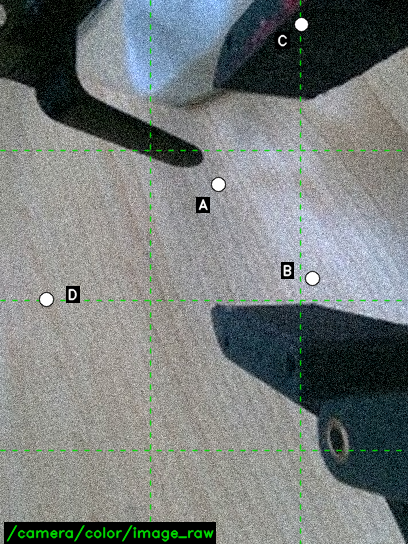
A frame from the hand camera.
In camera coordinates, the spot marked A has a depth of 200 mm.
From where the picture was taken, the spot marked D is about 319 mm away.
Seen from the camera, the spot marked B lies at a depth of 162 mm.
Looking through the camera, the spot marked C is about 73 mm away.
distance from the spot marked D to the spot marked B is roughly 208 mm
